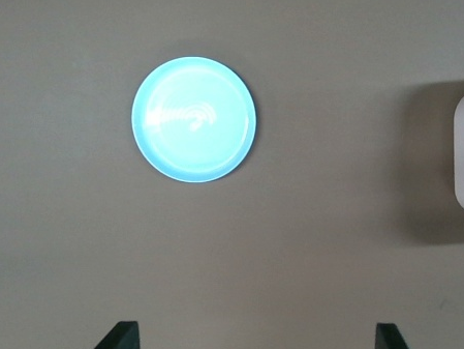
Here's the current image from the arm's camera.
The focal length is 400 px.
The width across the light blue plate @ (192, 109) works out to 18 centimetres.
